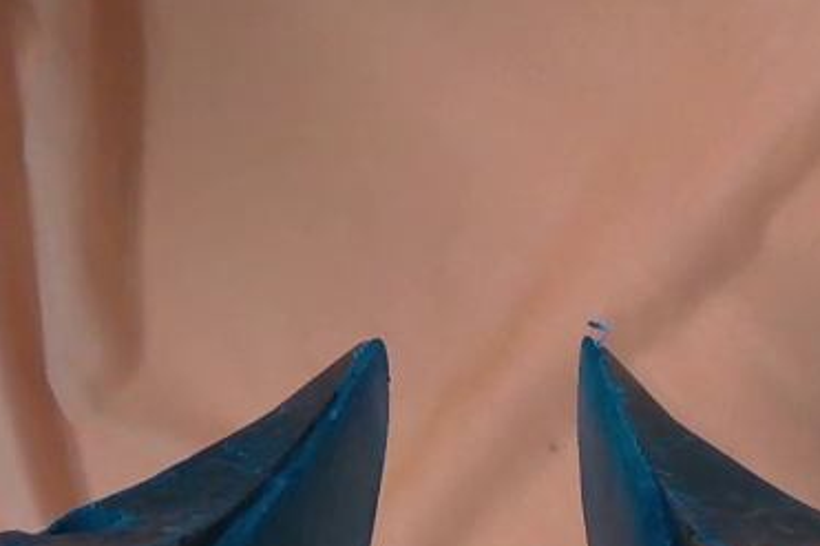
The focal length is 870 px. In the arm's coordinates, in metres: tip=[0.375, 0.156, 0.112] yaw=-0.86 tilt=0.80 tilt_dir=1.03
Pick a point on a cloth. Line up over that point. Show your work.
Cloth: at (765, 51)
Going straight down, the gripper lands at: (603, 280)
Gap right in the picture: about 0.042 m
Gap up in the picture: about 0.059 m
Picture right, in the arm's axes = (cos(yaw), sin(yaw)) = (cos(-0.86), sin(-0.86)) = (0.652, -0.758)
Picture up, in the arm's axes = (-sin(yaw), cos(yaw)) = (0.758, 0.652)
Move = gap right * picture right + gap up * picture up = 0.042 * (0.652, -0.758) + 0.059 * (0.758, 0.652) = (0.072, 0.007) m
Target = tip + move = (0.375, 0.156) + (0.072, 0.007) = (0.447, 0.163) m
Length of the move = sqrt(0.072^2 + 0.007^2) = 0.072 m
Already lined up (within 0.02 m)? 0.072 >= 0.02, so no
